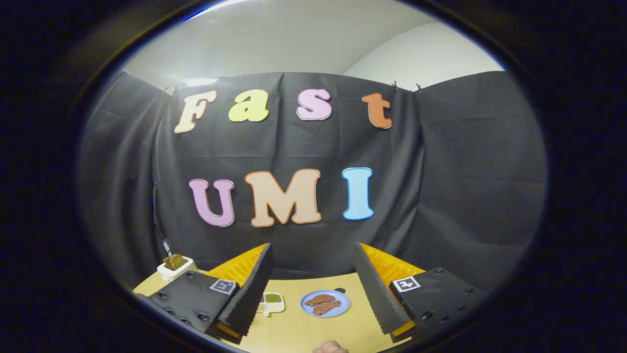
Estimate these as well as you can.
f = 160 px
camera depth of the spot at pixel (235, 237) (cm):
75.6
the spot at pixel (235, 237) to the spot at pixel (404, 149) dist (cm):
110.9
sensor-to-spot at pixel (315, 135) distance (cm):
79.7
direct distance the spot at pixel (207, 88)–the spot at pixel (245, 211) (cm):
105.0
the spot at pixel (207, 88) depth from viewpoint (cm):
75.2
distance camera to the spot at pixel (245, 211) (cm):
76.0
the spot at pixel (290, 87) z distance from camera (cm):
79.0
